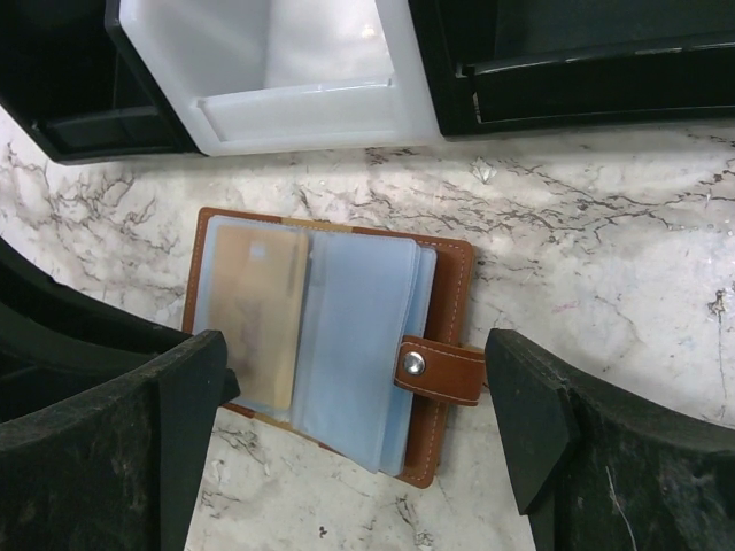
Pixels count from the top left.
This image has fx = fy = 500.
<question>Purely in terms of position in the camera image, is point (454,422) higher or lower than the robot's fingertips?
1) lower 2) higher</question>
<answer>1) lower</answer>
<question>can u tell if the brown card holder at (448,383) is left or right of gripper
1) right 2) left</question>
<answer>1) right</answer>
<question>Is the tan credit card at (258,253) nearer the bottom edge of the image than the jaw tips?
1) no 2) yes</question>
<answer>1) no</answer>
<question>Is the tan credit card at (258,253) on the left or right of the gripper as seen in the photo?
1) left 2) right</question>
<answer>1) left</answer>
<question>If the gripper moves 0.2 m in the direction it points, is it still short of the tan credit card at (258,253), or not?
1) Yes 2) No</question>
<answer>2) No</answer>
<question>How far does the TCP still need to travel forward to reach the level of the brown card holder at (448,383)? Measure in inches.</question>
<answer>0.4 in</answer>
